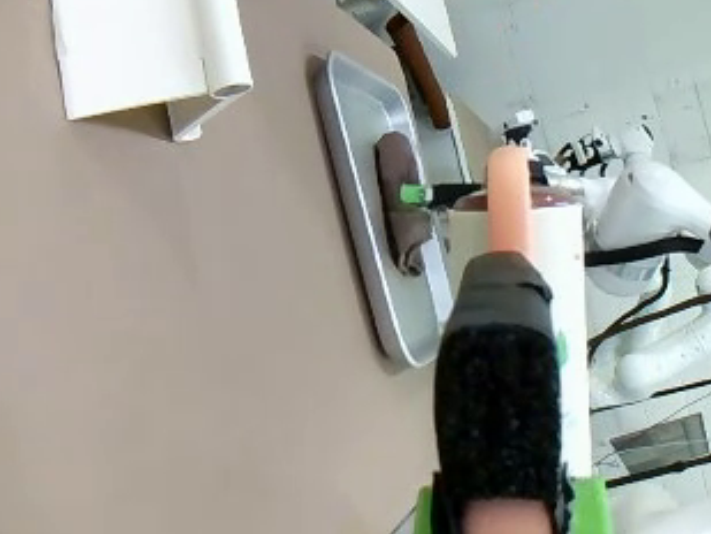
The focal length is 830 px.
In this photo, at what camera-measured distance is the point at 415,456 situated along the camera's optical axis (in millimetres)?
900

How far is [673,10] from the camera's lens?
3.794 m

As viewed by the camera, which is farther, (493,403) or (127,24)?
(127,24)

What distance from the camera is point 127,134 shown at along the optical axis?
1.734 feet

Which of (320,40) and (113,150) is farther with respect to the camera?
(320,40)

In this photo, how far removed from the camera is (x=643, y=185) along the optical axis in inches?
36.16

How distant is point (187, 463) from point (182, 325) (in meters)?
0.091

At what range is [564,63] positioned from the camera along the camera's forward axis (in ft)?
13.237

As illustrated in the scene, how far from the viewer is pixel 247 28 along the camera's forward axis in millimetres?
751

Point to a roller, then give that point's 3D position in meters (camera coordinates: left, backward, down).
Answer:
(502, 422), at (-0.018, -0.103, 0.020)

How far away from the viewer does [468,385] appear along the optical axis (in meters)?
0.104

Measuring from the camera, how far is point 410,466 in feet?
2.892

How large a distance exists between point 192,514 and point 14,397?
154 millimetres

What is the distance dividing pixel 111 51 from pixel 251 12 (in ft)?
1.036

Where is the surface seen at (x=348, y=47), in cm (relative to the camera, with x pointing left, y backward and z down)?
(1.5, -104.5, -28.1)

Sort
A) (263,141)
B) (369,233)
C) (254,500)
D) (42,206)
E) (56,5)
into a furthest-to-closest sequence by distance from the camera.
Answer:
(369,233)
(263,141)
(254,500)
(56,5)
(42,206)

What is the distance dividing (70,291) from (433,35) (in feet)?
4.584

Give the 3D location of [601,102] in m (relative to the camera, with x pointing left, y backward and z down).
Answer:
(-1.207, -3.972, -0.840)
